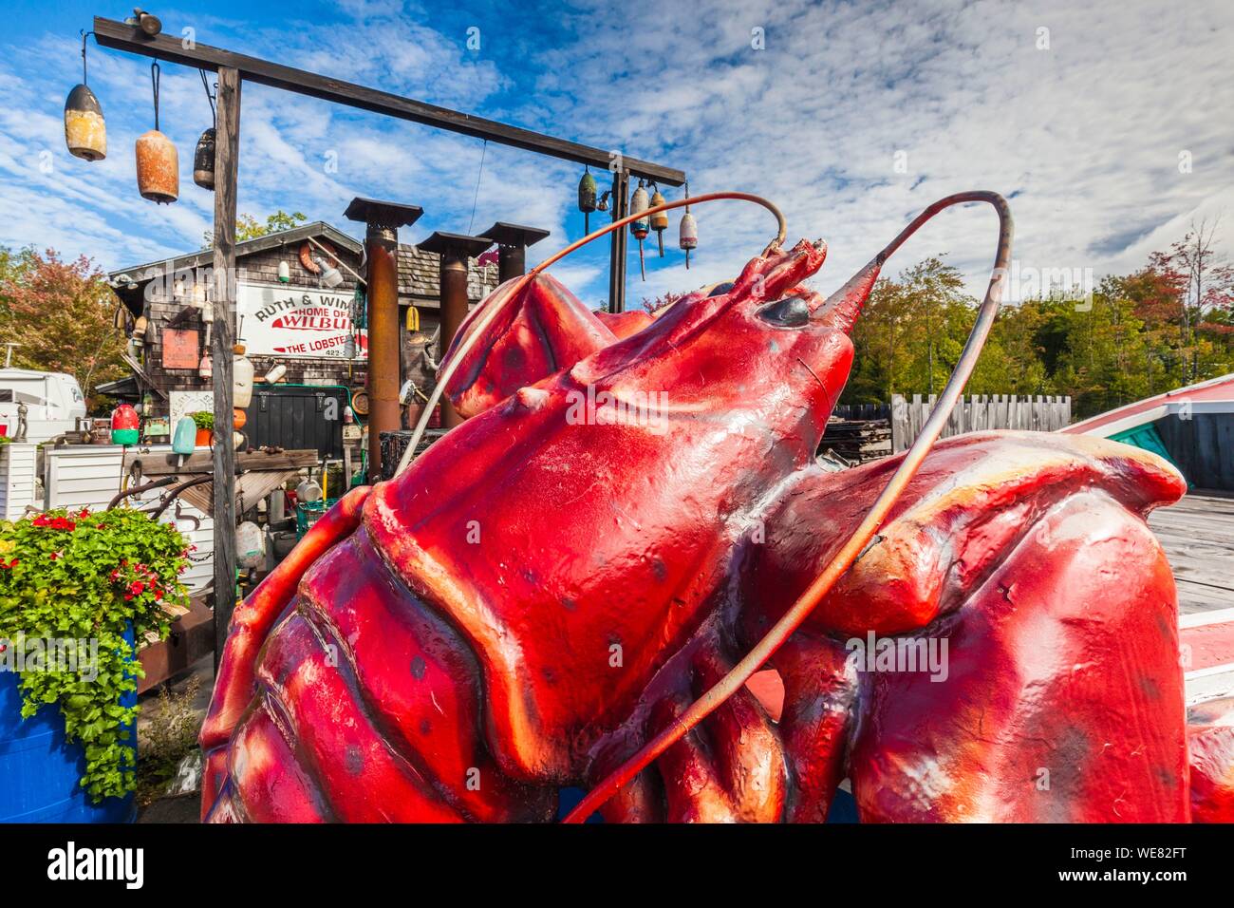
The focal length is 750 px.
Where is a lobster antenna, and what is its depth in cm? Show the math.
Position in the image: (858, 537)
Edges: (587, 818), (1011, 220)
Size in the image = √((1011 - 587)² + (818 - 220)²) = 733 px
Physical size ≈ 132.0 cm
Distance = focal length × physical size / size in the image = 750 × 132.0 / 733 = 135.1 cm
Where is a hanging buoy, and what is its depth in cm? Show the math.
Position in the image: (157, 159)
Edges: (151, 63), (160, 204)
Size in the image = √((160 - 151)² + (204 - 63)²) = 141 px
Physical size ≈ 74.6 cm
Distance = focal length × physical size / size in the image = 750 × 74.6 / 141 = 396.8 cm
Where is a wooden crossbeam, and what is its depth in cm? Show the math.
Position in the image: (365, 101)
Edges: (94, 26), (682, 179)
Size in the image = √((682 - 94)² + (179 - 26)²) = 608 px
Physical size ≈ 349.6 cm
Distance = focal length × physical size / size in the image = 750 × 349.6 / 608 = 431.2 cm
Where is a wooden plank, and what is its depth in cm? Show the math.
Position in the image: (223, 342)
Edges: (218, 653), (229, 70)
Size in the image = √((229 - 218)² + (653 - 70)²) = 583 px
Physical size ≈ 304.6 cm
Distance = focal length × physical size / size in the image = 750 × 304.6 / 583 = 391.9 cm
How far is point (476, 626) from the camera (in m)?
1.45
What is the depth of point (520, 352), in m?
1.98
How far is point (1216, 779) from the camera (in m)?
1.55
